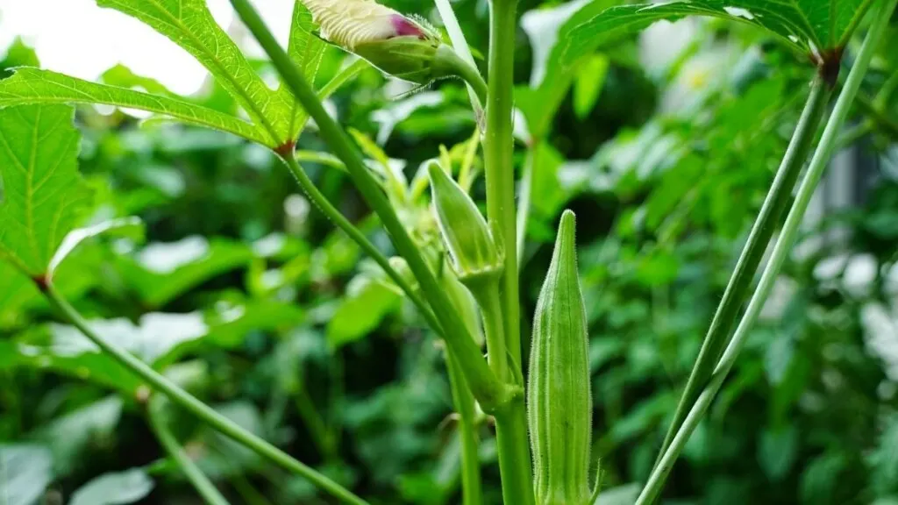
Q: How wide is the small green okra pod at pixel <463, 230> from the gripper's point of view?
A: 1.6 centimetres.
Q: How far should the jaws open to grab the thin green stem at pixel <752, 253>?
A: 0.7 centimetres.
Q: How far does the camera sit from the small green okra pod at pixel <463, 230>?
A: 36.8 centimetres.
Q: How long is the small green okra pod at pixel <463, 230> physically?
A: 4.3 centimetres.
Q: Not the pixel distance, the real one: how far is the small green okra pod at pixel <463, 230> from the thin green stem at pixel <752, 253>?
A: 9.8 centimetres.
